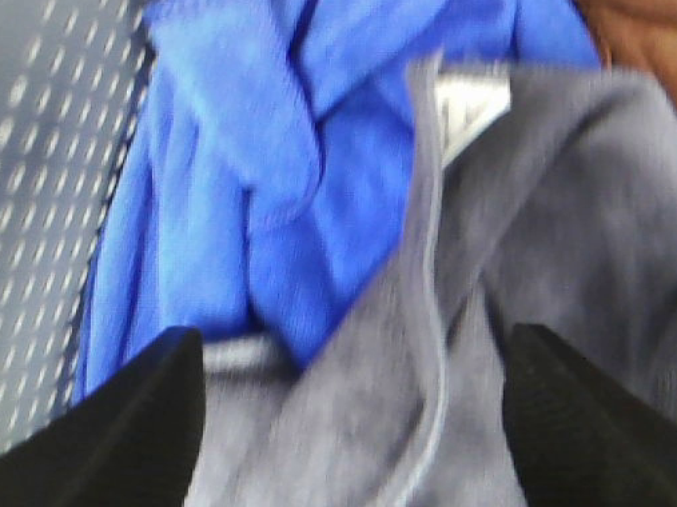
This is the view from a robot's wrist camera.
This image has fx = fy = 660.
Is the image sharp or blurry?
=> Somewhat blurry
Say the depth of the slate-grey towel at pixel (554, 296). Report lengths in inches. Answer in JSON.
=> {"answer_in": 7.8}
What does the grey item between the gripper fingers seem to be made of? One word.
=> Fabric
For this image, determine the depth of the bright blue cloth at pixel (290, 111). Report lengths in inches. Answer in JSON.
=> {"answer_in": 7.6}
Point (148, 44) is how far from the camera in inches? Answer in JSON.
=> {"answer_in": 7.8}
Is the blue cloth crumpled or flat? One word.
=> Crumpled
